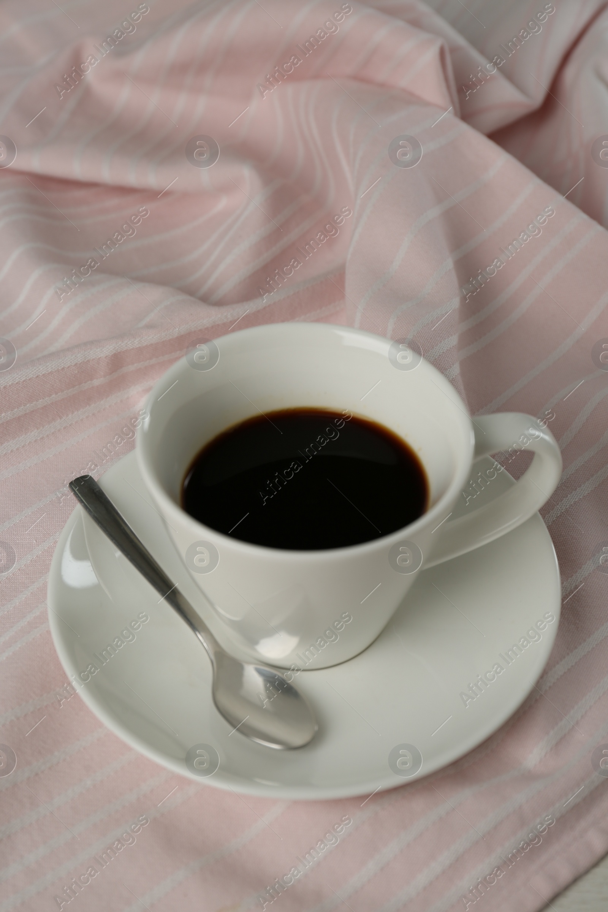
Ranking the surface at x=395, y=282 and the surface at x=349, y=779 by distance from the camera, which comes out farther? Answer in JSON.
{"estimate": "surface at x=395, y=282"}
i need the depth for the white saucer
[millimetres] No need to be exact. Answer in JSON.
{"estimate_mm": 318}
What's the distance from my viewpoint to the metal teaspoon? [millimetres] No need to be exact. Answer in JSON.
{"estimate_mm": 317}
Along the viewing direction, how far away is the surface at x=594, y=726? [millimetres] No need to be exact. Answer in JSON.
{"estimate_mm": 324}
